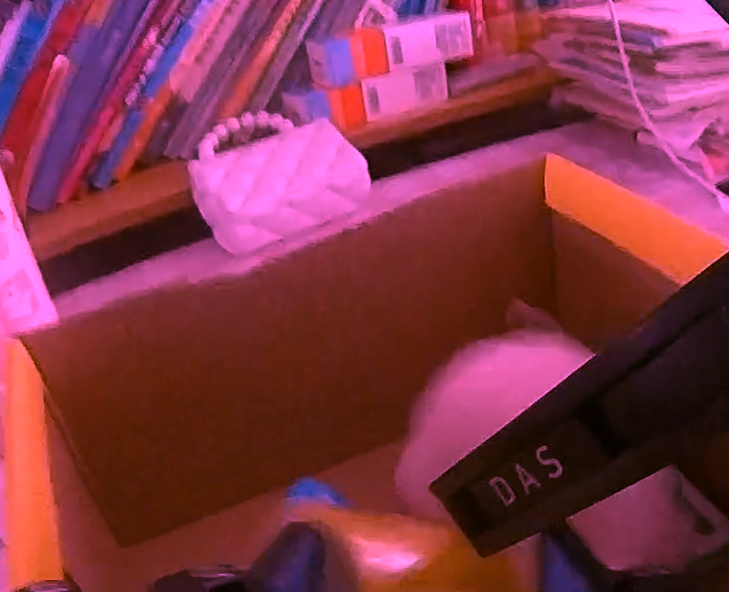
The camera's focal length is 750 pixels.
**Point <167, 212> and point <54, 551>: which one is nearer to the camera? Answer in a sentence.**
Of point <54, 551> and point <167, 212>, the one nearer the lens is point <54, 551>.

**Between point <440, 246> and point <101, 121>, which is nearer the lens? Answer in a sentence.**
Point <101, 121> and point <440, 246> differ in depth, and the closer of them is point <440, 246>.

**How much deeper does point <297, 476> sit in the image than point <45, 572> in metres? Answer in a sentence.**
How much farther point <297, 476> is than point <45, 572> from the camera: 0.166 metres.

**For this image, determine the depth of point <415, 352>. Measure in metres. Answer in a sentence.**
Point <415, 352> has a depth from the camera of 0.341 metres.

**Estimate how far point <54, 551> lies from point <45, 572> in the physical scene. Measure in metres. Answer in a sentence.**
Measured point to point, point <45, 572> and point <54, 551> are 0.015 metres apart.

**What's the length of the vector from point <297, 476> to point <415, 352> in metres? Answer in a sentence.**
A string stretched from point <297, 476> to point <415, 352> would measure 0.080 metres.

